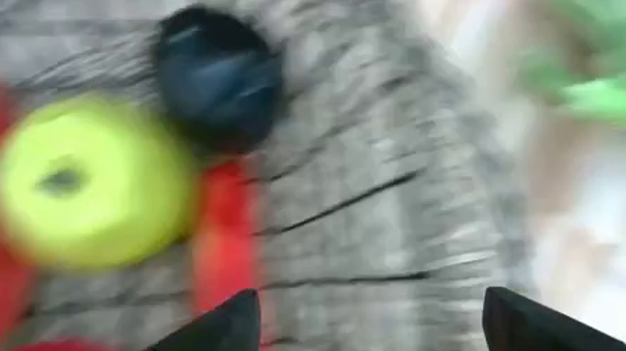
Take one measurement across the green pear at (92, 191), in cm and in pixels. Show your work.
Real size ≈ 6.7 cm
Edges: (92, 95), (92, 267)
Size in the image = 267 − 95 = 172 px
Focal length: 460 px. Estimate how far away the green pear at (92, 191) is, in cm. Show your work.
Distance from the camera = focal length × real size / size in the image = 460 × 6.7 / 172 = 17.9 cm
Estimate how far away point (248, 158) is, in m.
0.24
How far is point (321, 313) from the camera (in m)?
0.24
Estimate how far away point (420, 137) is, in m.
0.26
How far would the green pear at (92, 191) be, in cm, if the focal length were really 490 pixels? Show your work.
Distance from the camera = focal length × real size / size in the image = 490 × 6.7 / 172 = 19.1 cm
